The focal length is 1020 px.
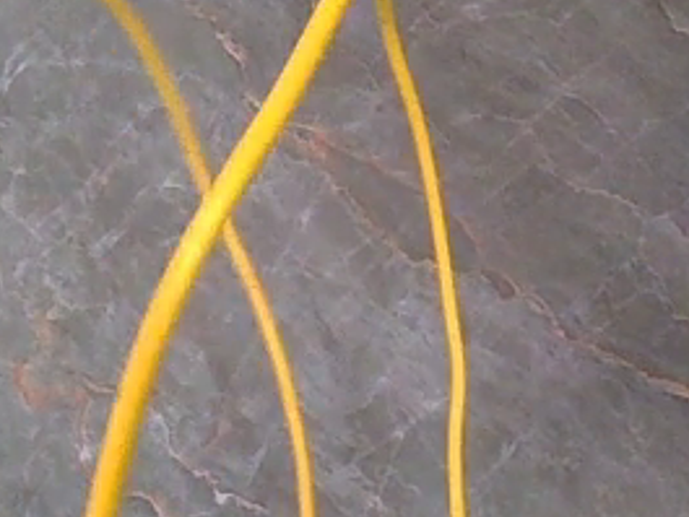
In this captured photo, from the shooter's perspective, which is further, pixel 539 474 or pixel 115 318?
pixel 115 318

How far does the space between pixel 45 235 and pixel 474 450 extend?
0.450ft

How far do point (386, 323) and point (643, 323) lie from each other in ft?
0.208

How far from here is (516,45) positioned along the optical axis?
0.279 metres

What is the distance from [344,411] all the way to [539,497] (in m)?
0.053

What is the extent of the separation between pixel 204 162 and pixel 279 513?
9.9cm

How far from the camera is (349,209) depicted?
272mm

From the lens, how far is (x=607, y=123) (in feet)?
0.864

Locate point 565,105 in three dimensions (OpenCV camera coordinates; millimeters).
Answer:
(58, -39, 268)

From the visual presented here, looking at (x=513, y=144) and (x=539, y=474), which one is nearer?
(x=539, y=474)

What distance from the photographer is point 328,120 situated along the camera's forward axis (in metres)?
0.284

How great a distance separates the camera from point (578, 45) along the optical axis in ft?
0.899

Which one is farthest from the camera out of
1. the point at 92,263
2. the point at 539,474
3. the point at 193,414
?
the point at 92,263

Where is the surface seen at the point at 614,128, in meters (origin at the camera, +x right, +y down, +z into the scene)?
(0.069, -0.033, 0.262)

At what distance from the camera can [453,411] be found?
0.240 meters

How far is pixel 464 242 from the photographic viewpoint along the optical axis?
0.260 metres

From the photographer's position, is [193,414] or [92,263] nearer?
[193,414]

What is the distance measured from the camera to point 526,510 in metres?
0.230

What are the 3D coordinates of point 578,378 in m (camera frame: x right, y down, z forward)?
(0.056, 0.029, 0.239)

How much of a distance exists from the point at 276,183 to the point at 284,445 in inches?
2.86

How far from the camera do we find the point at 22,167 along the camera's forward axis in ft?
0.998

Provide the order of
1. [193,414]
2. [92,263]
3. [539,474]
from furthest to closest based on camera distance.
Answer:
[92,263] → [193,414] → [539,474]

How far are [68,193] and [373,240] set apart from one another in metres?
0.091
